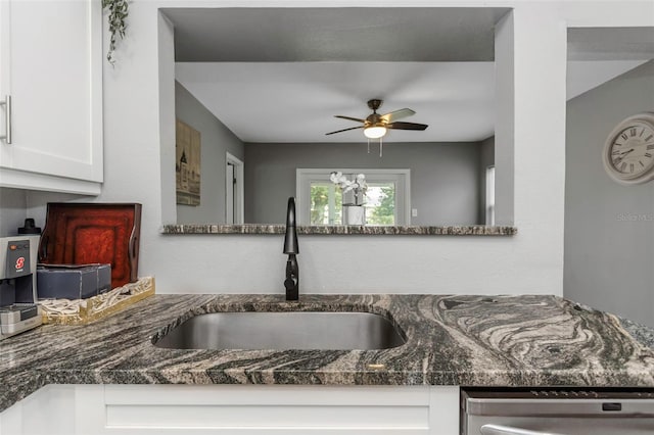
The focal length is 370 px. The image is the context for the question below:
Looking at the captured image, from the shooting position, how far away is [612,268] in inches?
124

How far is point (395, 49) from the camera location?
5.41 feet

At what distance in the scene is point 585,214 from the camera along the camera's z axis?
346 cm

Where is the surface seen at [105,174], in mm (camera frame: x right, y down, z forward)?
(-808, -159, 1340)

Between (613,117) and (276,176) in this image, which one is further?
(276,176)

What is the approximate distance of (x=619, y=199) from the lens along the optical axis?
3.07 meters

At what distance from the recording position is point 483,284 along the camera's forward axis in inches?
52.9

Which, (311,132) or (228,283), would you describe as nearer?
(228,283)

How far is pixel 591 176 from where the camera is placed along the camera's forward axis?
11.0 feet

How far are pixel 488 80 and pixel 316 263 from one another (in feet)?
9.14

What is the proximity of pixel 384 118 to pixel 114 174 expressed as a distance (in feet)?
9.84

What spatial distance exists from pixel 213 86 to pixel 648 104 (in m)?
3.49

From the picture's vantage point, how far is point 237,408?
2.41 feet

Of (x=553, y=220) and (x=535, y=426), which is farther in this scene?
(x=553, y=220)

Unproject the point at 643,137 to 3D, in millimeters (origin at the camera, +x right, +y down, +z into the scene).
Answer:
(2358, -598, 2734)

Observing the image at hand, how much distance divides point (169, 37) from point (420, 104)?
3181 mm

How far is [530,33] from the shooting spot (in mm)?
1328

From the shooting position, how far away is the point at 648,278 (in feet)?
9.26

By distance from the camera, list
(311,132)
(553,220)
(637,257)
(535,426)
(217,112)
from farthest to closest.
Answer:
(311,132) > (217,112) > (637,257) > (553,220) > (535,426)

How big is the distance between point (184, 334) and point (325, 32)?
4.11 ft

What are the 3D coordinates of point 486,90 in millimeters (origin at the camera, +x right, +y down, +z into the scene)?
(1536, -1222, 3523)

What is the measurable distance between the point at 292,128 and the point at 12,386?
15.6ft

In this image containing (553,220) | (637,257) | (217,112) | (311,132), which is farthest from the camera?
(311,132)
